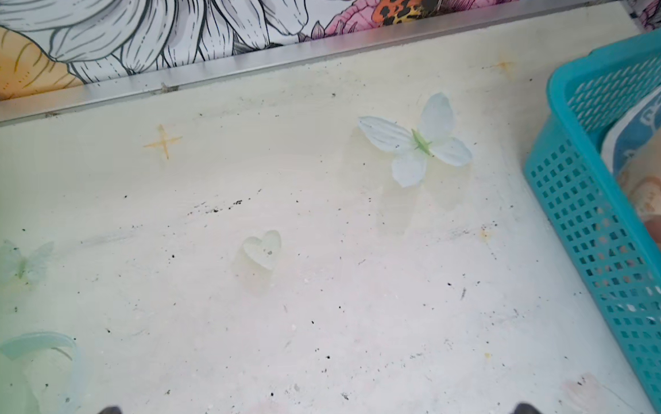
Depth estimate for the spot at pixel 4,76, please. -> 35.4 centimetres
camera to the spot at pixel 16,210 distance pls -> 32.3 centimetres
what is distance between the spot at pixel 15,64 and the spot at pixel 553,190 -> 50.3 centimetres
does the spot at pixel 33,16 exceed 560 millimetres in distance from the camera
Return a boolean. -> false
